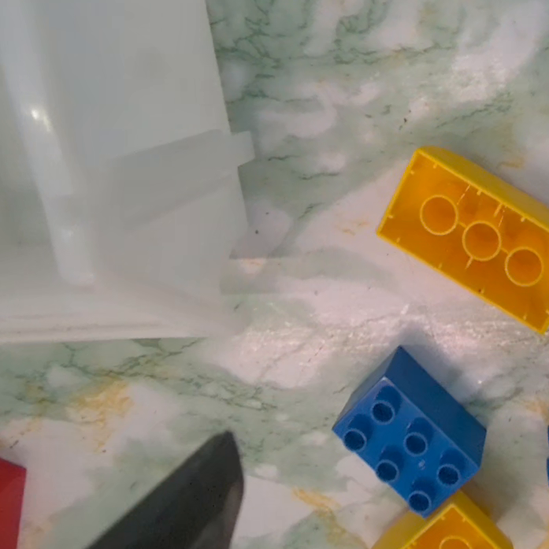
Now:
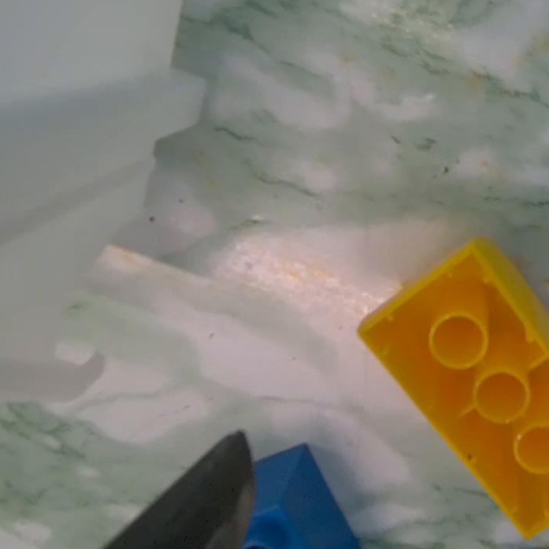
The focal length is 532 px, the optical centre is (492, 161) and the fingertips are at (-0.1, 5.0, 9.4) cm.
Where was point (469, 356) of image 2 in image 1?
[450, 223]
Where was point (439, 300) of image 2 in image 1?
[415, 193]
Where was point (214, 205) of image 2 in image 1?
[285, 207]
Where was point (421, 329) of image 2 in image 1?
[414, 216]
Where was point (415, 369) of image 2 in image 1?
[422, 245]
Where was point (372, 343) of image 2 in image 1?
[388, 236]
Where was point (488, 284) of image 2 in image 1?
[438, 168]
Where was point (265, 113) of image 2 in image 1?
[290, 136]
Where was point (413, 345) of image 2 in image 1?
[414, 229]
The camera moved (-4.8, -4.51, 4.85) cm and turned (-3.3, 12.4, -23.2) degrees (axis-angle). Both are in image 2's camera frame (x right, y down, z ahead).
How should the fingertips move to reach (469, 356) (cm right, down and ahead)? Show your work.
Match in image 1: (450, 223)
Lens distortion: small
Without the rotation = (450, 223) rotated by (3.3, -12.4, 23.2) degrees = (318, 149)
Disparity in y = 149 - 356 = -207 px
Pixels from centre = 149 - 161 = -12 px
Depth = (focal length * move down - pixels from centre * move ahead) / disparity = (532 * (-4.51) - (-12) * 4.85) / (-207) = (-2399.32 - (-58.2)) / (-207) = -2341.12 / (-207) = 11.3 cm
Right of the camera ~ -0.5 cm
Down from the camera ~ 3.9 cm
From the fingertips = (right, down, depth) - fingertips = (-0.5, 3.9, 11.3) - (-0.1, 5.0, 9.4) = (-0.4, -1.1, 1.9) cm
Between the fingers? no
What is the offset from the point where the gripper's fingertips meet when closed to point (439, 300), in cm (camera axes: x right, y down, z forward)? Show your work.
Match in image 1: (415, 193)
Lens distortion: small
Without the rotation = (415, 193) rotated by (3.3, -12.4, 23.2) degrees = (294, 105)
Disparity in y = 105 - 300 = -195 px
Pixels from centre = 105 - 161 = -56 px
Depth = (focal length * move down - pixels from centre * move ahead) / disparity = (532 * (-4.51) - (-56) * 4.85) / (-195) = (-2399.32 - (-271.6)) / (-195) = -2127.72 / (-195) = 10.9 cm
Right of the camera = (x - centre x) * depth / focal length = (439 - 492) * 10.9 / 532 = -1.1 cm
Down from the camera = (y - centre y) * depth / focal length = (300 - 161) * 10.9 / 532 = 2.8 cm
From the fingertips = (right, down, depth) - fingertips = (-1.1, 2.8, 10.9) - (-0.1, 5.0, 9.4) = (-1.0, -2.2, 1.5) cm
Between the fingers? no
